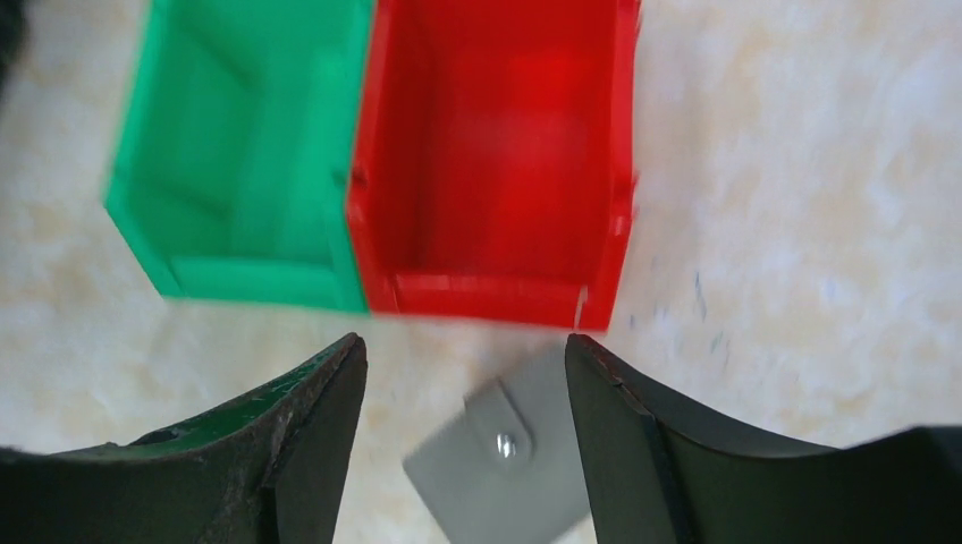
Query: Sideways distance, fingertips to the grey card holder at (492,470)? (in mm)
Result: right 10 millimeters
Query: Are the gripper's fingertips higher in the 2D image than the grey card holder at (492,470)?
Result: yes
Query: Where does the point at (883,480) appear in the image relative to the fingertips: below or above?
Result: below
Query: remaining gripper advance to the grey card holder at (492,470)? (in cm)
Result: 0.8 centimeters
